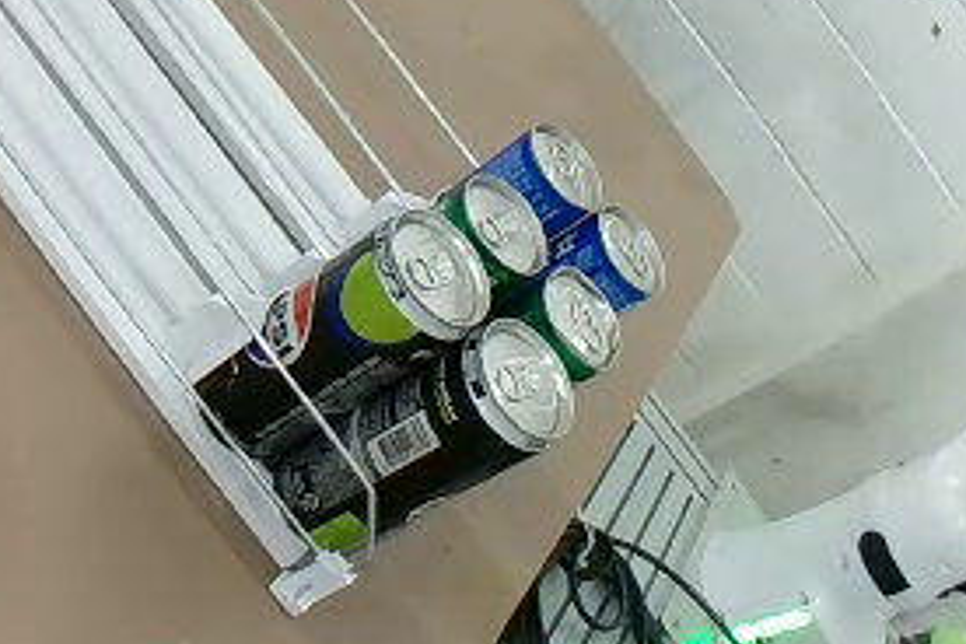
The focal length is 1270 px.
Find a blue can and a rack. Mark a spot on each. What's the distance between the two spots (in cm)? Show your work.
Blue can: pixel (607, 246), depth ≈ 61.2 cm
Rack: pixel (173, 183), depth ≈ 62.5 cm
Difference in the image plane ≈ 21.6 cm
Depth difference = 62.5 - 61.2 = 1.3 cm
Distance = sqrt(difference in the image plane^2 + depth difference^2) = sqrt(21.6^2 + 1.3^2) = 21.6 cm
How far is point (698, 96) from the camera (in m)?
2.034
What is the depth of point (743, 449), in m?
2.248
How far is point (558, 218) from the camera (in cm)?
61.3
